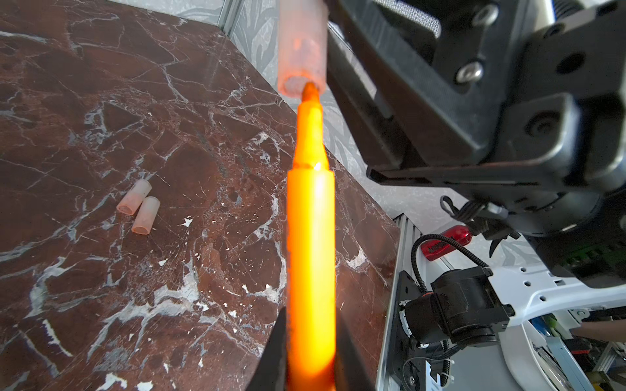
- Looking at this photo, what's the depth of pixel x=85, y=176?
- The range from the camera to pixel x=85, y=176 is 22.3 cm.
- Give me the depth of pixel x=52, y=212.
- Pixel x=52, y=212 appears at a camera distance of 19.3 cm.
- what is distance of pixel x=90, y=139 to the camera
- The range from the camera to pixel x=90, y=139 is 24.5 cm.
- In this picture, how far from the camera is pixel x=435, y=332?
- The camera sees pixel x=435, y=332 at a depth of 33.6 cm.
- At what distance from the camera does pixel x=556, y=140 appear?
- The picture puts pixel x=556, y=140 at a depth of 6.2 cm.
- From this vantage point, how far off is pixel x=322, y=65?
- From where the picture was taken, pixel x=322, y=65 is about 6.7 cm away.
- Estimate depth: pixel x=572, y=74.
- The distance between the camera and pixel x=572, y=74 comes out to 6.7 cm.
